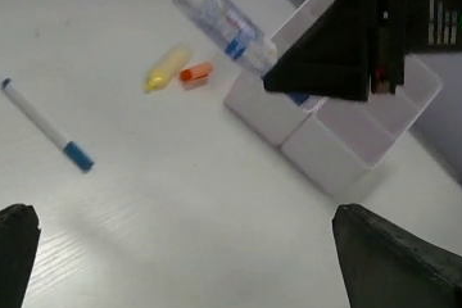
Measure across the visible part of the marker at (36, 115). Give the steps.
Real size ≈ 12.2 cm
Edges: (2, 81), (90, 168)
Size in pixels = √((90 - 2)² + (168 - 81)²) = 124 px
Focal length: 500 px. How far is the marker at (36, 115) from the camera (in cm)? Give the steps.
Depth = focal length · real size / size in pixels = 500 · 12.2 / 124 = 49.2 cm
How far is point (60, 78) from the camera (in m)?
0.530
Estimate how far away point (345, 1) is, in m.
0.322
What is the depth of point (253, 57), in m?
0.364
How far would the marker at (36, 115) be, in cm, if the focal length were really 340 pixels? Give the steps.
Depth = focal length · real size / size in pixels = 340 · 12.2 / 124 = 33.5 cm
